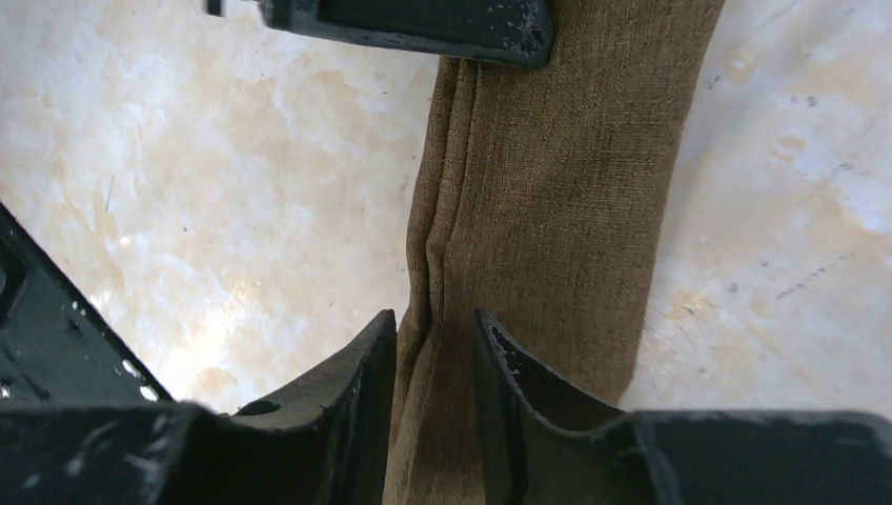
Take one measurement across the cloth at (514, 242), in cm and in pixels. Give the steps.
True size ≈ 8.5 cm
Opposite edges: (410, 217), (650, 275)
Size in the image = √((650 - 410)² + (275 - 217)²) = 247 px
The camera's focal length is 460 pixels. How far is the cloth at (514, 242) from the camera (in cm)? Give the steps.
Depth = focal length × true size / size in the image = 460 × 8.5 / 247 = 15.8 cm
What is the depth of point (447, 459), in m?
0.172
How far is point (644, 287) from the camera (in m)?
0.152
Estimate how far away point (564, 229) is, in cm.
15.2
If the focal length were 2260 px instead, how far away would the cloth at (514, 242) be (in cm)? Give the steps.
Depth = focal length × true size / size in the image = 2260 × 8.5 / 247 = 77.8 cm
